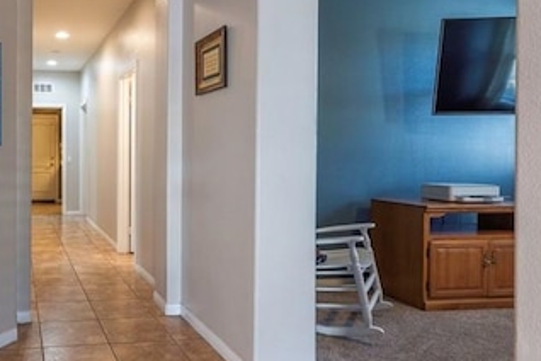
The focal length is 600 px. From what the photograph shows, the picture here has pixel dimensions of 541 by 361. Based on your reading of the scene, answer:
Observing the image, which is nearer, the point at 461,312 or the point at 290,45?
the point at 290,45

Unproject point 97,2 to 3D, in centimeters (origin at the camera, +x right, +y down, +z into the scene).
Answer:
(-170, -175, 565)

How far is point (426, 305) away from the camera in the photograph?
4.53m

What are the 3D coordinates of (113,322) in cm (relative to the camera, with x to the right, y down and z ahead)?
(-107, 96, 396)

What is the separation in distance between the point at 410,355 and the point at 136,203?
125 inches

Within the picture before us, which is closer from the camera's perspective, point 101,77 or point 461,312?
point 461,312

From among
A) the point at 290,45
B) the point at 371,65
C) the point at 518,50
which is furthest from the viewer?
the point at 371,65

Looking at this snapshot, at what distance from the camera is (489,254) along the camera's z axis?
4.66 metres

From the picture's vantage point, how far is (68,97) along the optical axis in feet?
34.6

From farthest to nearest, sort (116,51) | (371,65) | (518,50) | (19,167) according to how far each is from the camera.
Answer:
1. (116,51)
2. (371,65)
3. (19,167)
4. (518,50)

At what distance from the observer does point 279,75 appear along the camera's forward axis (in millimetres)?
2874

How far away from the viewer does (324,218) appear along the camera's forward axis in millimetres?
5272

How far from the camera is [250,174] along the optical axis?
2926mm

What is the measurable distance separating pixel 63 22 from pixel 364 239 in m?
4.48

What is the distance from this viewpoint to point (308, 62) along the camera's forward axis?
2.93 m

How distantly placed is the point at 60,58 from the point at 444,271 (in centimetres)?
687

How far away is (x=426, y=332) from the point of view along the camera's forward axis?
3.97 m

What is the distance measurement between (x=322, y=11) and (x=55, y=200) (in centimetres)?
994

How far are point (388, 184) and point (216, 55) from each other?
2534 millimetres

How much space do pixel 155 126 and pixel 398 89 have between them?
7.09 feet

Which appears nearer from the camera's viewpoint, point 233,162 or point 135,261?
point 233,162

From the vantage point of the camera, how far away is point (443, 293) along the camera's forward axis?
458 cm

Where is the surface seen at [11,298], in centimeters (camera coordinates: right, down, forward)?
(-158, 72, 347)
